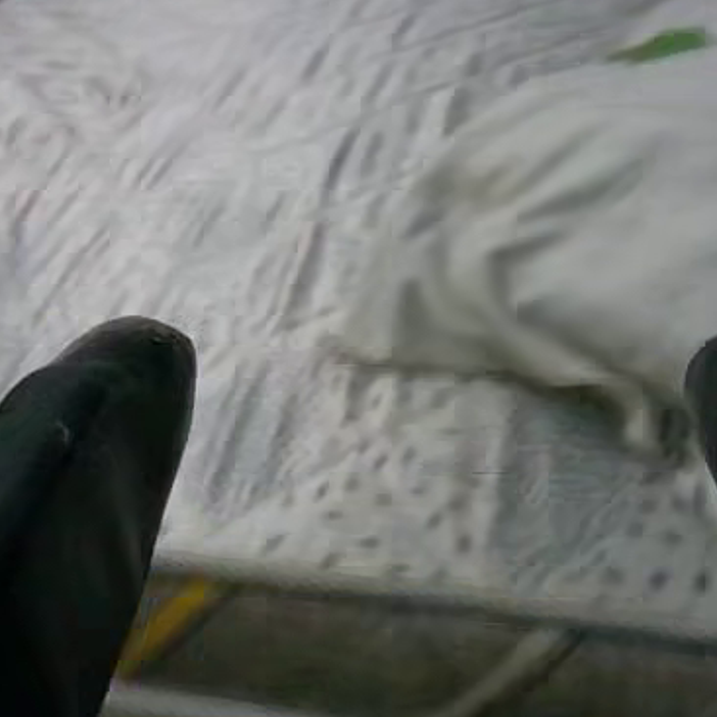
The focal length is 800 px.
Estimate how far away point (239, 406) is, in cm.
41.1
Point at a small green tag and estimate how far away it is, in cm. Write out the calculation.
Pixel: (672, 42)
Edge pixels: (610, 59), (708, 33)
Apparent size = √((708 − 610)² + (59 − 33)²) = 101 px
Physical size ≈ 4.4 cm
Distance from the camera = focal length × physical size / apparent size = 800 × 4.4 / 101 = 34.9 cm
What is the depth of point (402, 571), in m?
0.332
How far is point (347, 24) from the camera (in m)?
0.814
